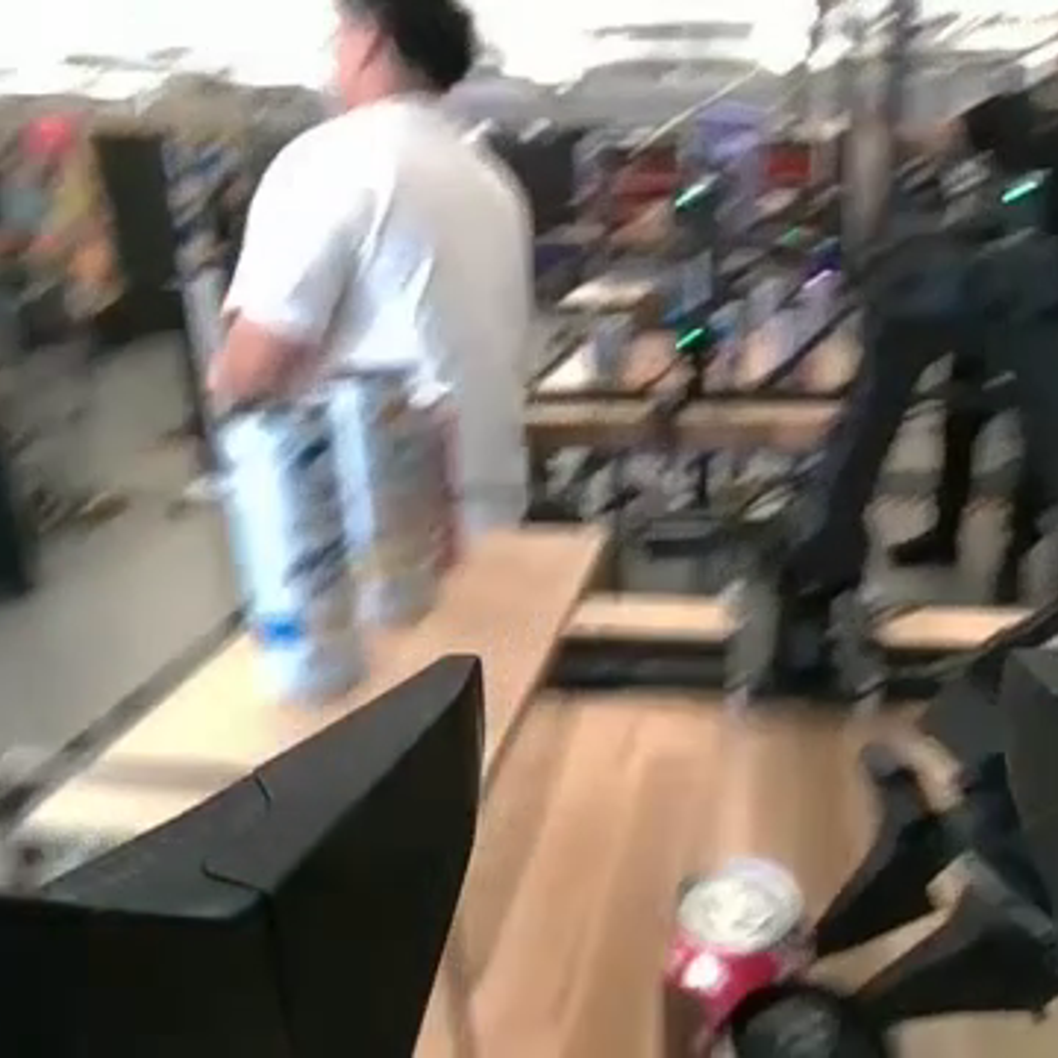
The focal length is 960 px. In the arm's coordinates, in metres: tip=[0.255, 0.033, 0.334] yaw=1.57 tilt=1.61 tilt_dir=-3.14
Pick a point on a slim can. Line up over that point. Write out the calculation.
Slim can: pixel (277, 445)
Spot straight below the gripper: below the image
Error right in the image ≈ -0.201 m
Error up in the image ≈ 0.360 m
Image right, in the arm's axes = (cos(yaw), sin(yaw)) = (cos(1.57), sin(1.57)) = (0.001, 1.000)
Image up, in the arm's axes = (-sin(yaw), cos(yaw)) = (-1.000, 0.001)
Move = error right · image right + error up · image up = -0.201 · (0.001, 1.000) + 0.360 · (-1.000, 0.001) = (-0.360, -0.201) m
Target = tip + move = (0.255, 0.033) + (-0.360, -0.201) = (-0.105, -0.168) m
Distance to move = √((-0.360)² + (-0.201)²) = 0.412 m
Lined up before moving (within 0.02 m)? 0.412 ≥ 0.02, so no
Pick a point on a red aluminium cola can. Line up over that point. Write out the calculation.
Red aluminium cola can: pixel (742, 950)
Spot straight below the gripper: below the image
Error right in the image ≈ 0.017 m
Error up in the image ≈ 0.214 m
Image right, in the arm's axes = (cos(yaw), sin(yaw)) = (cos(1.57), sin(1.57)) = (0.001, 1.000)
Image up, in the arm's axes = (-sin(yaw), cos(yaw)) = (-1.000, 0.001)
Move = error right · image right + error up · image up = 0.017 · (0.001, 1.000) + 0.214 · (-1.000, 0.001) = (-0.214, 0.017) m
Target = tip + move = (0.255, 0.033) + (-0.214, 0.017) = (0.041, 0.050) m
Distance to move = √((-0.214)² + 0.017²) = 0.215 m
Lined up before moving (within 0.02 m)? 0.215 ≥ 0.02, so no
